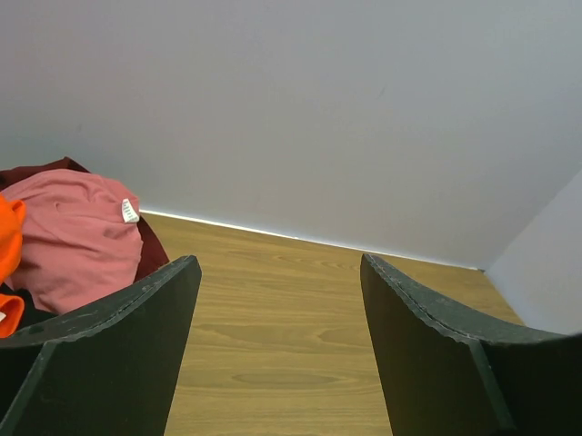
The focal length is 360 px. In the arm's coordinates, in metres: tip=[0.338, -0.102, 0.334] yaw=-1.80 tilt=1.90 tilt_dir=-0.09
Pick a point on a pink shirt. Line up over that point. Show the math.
Pink shirt: at (74, 241)
Going straight down, the gripper lands: below the image
Offset right in the image: about -0.177 m
Offset up in the image: about 0.203 m
Image right, in the arm's axes = (cos(yaw), sin(yaw)) = (cos(-1.80), sin(-1.80)) = (-0.227, -0.974)
Image up, in the arm's axes = (-sin(yaw), cos(yaw)) = (0.974, -0.227)
Move = offset right * image right + offset up * image up = -0.177 * (-0.227, -0.974) + 0.203 * (0.974, -0.227) = (0.238, 0.126) m
New position = tip + move = (0.338, -0.102) + (0.238, 0.126) = (0.576, 0.024) m
Distance to move = sqrt(0.238^2 + 0.126^2) = 0.269 m
Lined up before the move (within 0.02 m)? 0.269 >= 0.02, so no
